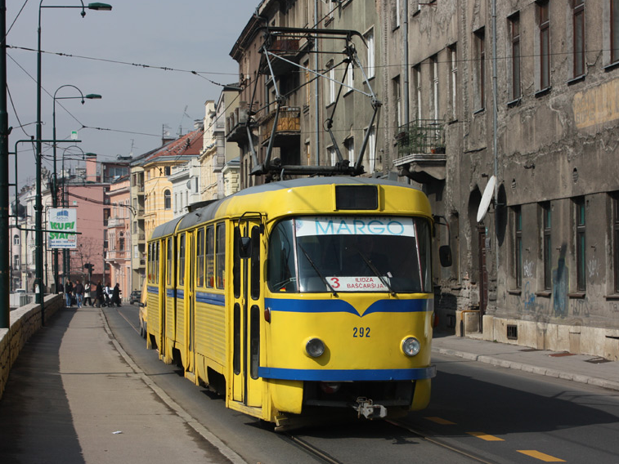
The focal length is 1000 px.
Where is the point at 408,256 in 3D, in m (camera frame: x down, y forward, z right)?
(0.27, 11.34, 1.12)

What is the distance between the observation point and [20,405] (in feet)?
44.5

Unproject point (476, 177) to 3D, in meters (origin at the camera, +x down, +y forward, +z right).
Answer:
(-1.59, 29.28, 4.88)

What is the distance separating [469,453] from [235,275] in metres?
3.85

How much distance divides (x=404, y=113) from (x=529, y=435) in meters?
24.1

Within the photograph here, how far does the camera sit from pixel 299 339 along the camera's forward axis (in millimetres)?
10816

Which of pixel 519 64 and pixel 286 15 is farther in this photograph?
pixel 286 15

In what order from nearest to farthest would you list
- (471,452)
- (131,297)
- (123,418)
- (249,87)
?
(471,452) → (123,418) → (249,87) → (131,297)

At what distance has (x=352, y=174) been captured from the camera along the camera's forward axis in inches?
576

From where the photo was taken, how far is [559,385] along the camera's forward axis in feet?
56.0

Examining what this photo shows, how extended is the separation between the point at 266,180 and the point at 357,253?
4.89m

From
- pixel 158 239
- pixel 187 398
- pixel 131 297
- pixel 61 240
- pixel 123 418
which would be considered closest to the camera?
pixel 123 418

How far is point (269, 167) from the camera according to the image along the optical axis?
1484 cm

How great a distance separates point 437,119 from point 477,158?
3.61 metres

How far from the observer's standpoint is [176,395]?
1589cm

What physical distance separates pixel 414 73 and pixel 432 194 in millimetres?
4351

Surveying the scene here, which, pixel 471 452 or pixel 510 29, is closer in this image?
pixel 471 452

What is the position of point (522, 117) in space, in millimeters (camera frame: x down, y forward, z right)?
(-2995, 26096, 5543)

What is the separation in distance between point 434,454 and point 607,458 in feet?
5.61

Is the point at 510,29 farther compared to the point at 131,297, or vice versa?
the point at 131,297

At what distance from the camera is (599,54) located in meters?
22.2

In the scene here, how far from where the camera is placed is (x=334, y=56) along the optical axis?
43.9 m

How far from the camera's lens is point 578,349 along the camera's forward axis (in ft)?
73.3
